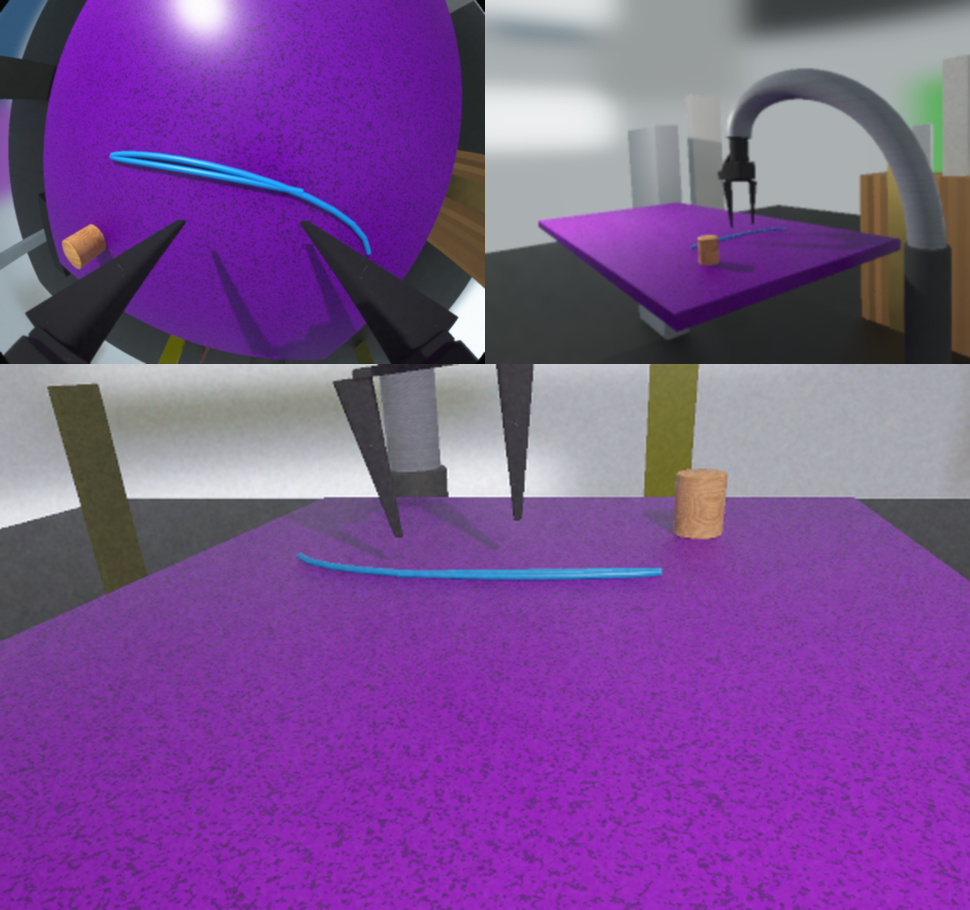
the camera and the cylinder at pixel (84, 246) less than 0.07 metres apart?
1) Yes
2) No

2

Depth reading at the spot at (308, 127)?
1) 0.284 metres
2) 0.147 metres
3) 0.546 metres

2

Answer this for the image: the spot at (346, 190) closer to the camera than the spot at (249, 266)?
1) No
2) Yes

2

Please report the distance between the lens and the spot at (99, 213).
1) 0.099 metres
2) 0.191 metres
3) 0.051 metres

2

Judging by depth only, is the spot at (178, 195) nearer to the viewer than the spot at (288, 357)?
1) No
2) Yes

2

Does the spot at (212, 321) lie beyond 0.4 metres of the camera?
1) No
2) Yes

1

